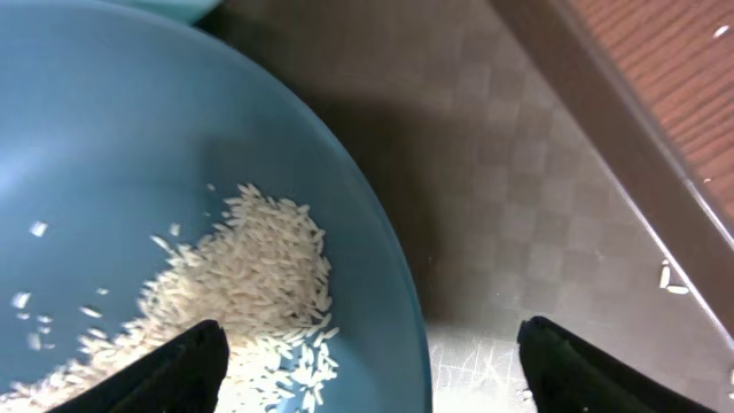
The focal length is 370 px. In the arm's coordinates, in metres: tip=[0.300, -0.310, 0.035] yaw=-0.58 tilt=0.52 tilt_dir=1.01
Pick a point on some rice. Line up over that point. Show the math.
Rice: pixel (246, 279)
Where the gripper would land: (367, 312)
Gap right in the picture ≈ -0.045 m
Gap up in the picture ≈ 0.010 m
Picture right, in the arm's axes = (cos(yaw), sin(yaw)) = (cos(-0.58), sin(-0.58)) = (0.836, -0.548)
Picture up, in the arm's axes = (-sin(yaw), cos(yaw)) = (0.548, 0.836)
Move = gap right · picture right + gap up · picture up = -0.045 · (0.836, -0.548) + 0.010 · (0.548, 0.836) = (-0.032, 0.033) m
New position = tip + move = (0.300, -0.310) + (-0.032, 0.033) = (0.268, -0.277) m
Length of the move = √((-0.032)² + 0.033²) = 0.046 m
Lined up before moving (within 0.02 m)? 0.046 ≥ 0.02, so no
